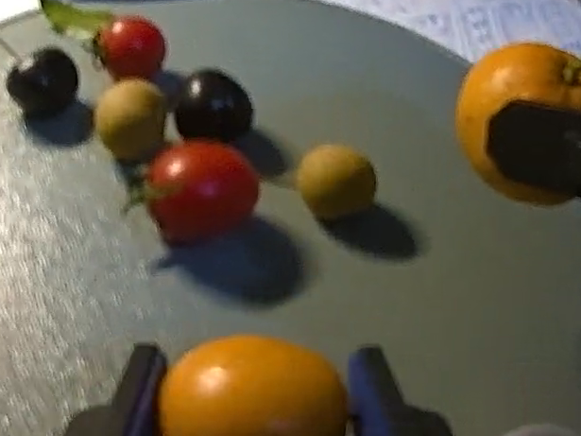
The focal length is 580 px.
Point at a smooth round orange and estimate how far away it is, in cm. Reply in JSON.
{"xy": [249, 409], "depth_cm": 9.4}
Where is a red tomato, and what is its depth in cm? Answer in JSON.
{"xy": [202, 187], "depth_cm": 16.0}
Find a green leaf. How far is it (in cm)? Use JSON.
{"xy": [71, 21], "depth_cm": 25.6}
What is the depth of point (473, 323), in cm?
16.7
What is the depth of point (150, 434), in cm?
9.9
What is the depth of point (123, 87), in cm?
18.6
